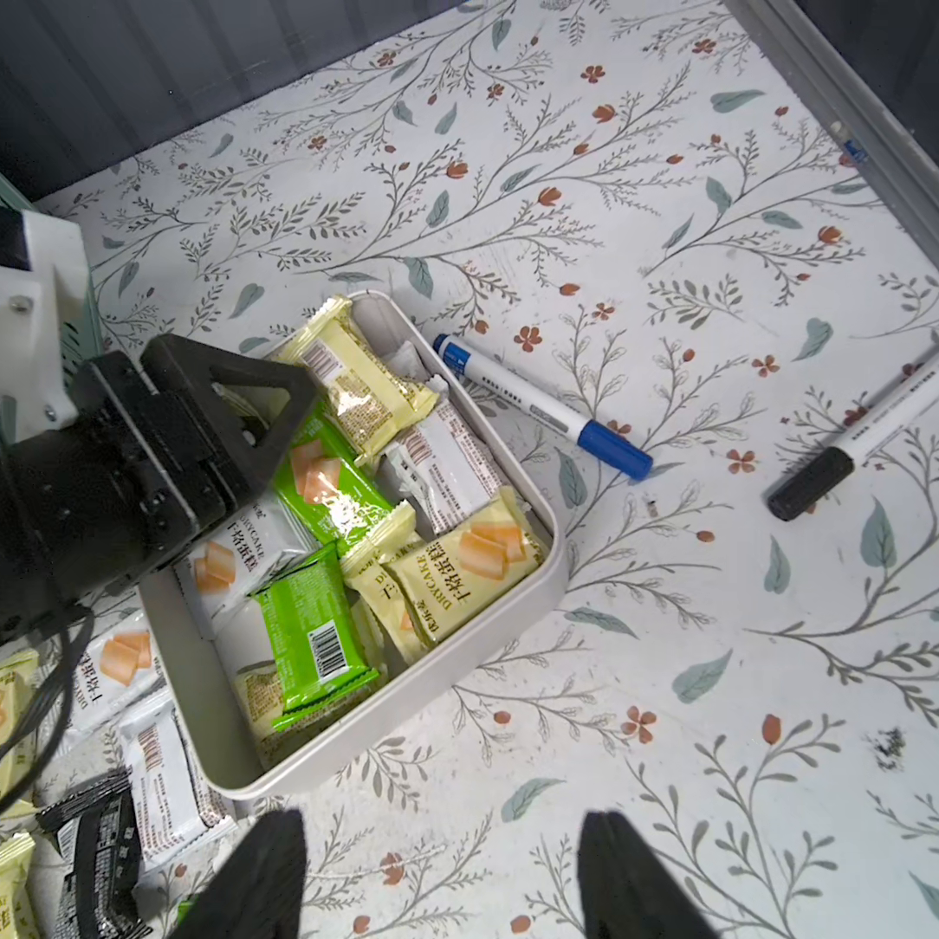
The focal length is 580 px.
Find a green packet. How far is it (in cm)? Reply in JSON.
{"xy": [319, 655], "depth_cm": 27.7}
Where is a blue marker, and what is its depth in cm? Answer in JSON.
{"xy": [590, 435], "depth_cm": 30.6}
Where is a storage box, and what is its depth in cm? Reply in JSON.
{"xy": [221, 738], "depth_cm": 27.5}
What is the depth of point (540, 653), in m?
0.287
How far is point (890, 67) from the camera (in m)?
0.365
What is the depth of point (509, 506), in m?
0.284
